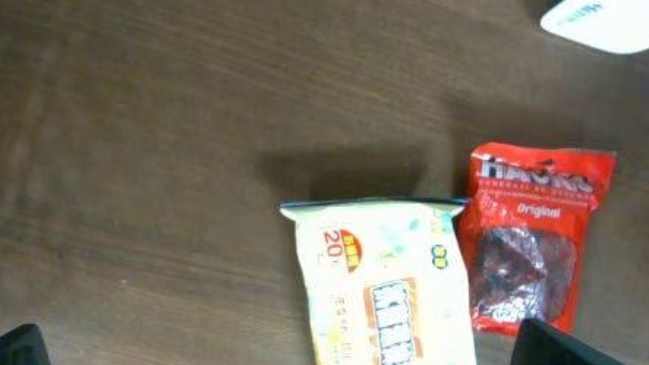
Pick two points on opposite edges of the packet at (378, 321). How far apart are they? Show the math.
Physical size ≈ 11.5 cm
Opposite edges: (312, 328), (468, 313)
Size in the image = √((468 - 312)² + (328 - 313)²) = 157 px
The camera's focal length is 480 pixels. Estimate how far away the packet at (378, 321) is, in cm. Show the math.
Depth = focal length · physical size / size in the image = 480 · 11.5 / 157 = 35.2 cm
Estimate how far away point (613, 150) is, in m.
0.400
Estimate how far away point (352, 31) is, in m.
0.378
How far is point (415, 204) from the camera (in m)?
0.341
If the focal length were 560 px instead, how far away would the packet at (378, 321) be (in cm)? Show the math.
Depth = focal length · physical size / size in the image = 560 · 11.5 / 157 = 41.0 cm
